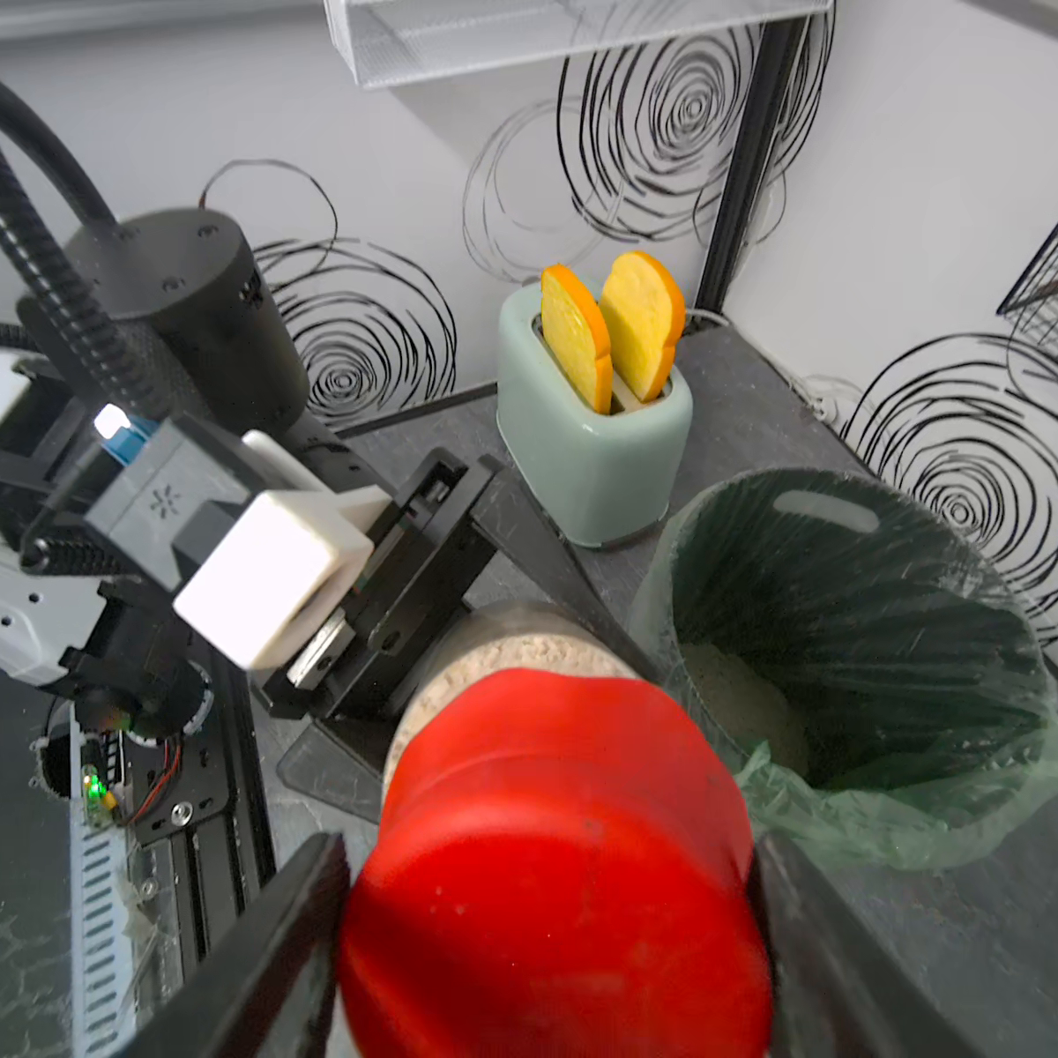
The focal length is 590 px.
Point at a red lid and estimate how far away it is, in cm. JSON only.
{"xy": [549, 923], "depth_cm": 7.5}
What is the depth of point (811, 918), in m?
0.075
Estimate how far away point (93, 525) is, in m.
0.124
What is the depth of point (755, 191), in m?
0.757
